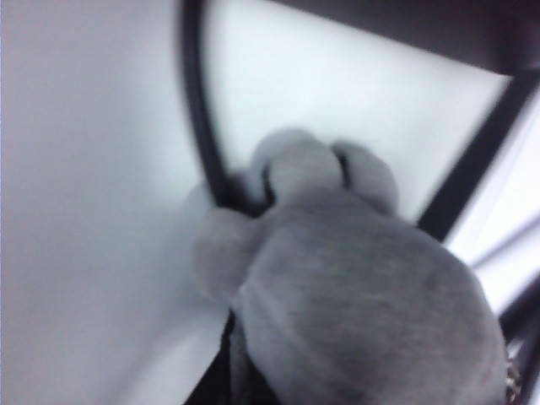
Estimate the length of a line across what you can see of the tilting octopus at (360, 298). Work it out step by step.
Real size: about 4.6 cm
Edge pixels: (259, 370), (438, 243)
Size in pixels = sqrt((438 - 259)^2 + (370 - 243)^2) = 219 px
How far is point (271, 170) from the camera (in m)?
0.110
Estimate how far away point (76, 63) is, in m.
0.096
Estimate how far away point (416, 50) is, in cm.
11.6
